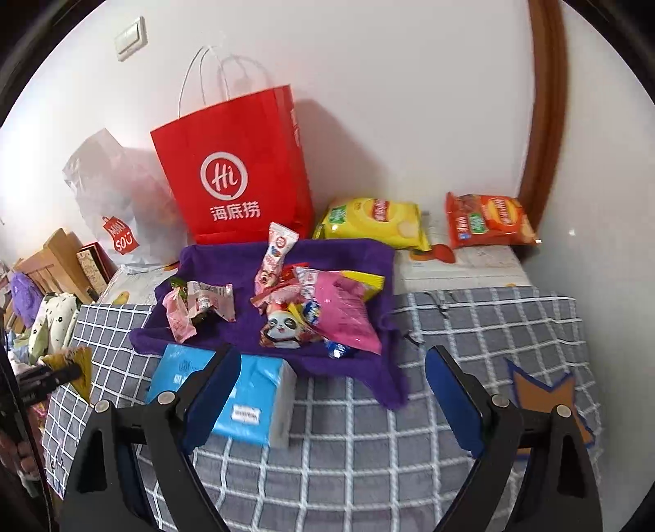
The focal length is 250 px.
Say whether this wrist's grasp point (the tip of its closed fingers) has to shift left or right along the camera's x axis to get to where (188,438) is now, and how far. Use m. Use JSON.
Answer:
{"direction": "left", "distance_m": 0.046}

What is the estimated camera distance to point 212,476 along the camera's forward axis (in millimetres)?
181

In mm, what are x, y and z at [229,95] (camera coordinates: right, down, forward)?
(-186, -327, 335)

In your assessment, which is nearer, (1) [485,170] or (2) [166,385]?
(2) [166,385]

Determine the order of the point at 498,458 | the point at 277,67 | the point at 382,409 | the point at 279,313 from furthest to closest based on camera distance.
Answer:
the point at 277,67 > the point at 279,313 > the point at 382,409 > the point at 498,458

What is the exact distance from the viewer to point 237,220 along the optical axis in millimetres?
398

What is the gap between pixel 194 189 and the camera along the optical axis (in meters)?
0.358

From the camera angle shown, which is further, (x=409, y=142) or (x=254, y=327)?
(x=409, y=142)

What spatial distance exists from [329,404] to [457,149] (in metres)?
0.467

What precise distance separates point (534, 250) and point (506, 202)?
148mm

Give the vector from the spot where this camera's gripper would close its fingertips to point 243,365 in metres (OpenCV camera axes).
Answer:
(-0.086, 0.046, 0.092)

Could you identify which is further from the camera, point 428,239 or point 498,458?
point 428,239

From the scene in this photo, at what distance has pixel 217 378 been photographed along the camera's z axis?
3.28 inches

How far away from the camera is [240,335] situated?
0.311 meters

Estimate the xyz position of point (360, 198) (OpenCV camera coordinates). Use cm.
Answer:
(5.2, -14.8, 44.8)

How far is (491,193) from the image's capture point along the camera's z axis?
438 mm

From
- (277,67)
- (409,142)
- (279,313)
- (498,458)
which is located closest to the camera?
(498,458)

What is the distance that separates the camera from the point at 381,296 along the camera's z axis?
29.7 cm

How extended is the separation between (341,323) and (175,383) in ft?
0.606

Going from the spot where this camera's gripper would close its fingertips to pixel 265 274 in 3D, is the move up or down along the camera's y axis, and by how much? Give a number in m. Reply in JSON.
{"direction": "up", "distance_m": 0.041}

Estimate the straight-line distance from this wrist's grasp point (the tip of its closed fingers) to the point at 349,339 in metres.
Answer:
0.117

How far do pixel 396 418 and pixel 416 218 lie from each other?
1.062 feet

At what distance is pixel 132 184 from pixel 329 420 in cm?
48.6

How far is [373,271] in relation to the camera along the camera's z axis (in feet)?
1.121

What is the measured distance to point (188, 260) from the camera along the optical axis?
0.398 m

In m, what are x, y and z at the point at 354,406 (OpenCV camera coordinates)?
(0.022, 0.133, 0.238)

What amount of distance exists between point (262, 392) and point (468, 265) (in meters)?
0.354
